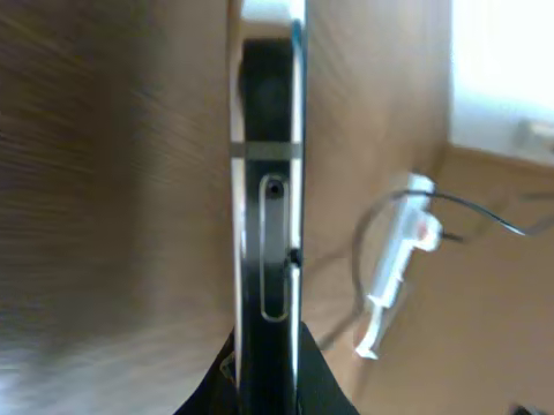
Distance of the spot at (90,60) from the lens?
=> 9.3 cm.
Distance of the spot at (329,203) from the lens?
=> 27.9 cm.
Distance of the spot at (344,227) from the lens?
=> 33.1 cm.
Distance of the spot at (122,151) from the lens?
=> 11.0 cm.
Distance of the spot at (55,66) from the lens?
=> 8.6 cm.
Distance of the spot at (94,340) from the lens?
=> 12.1 cm.
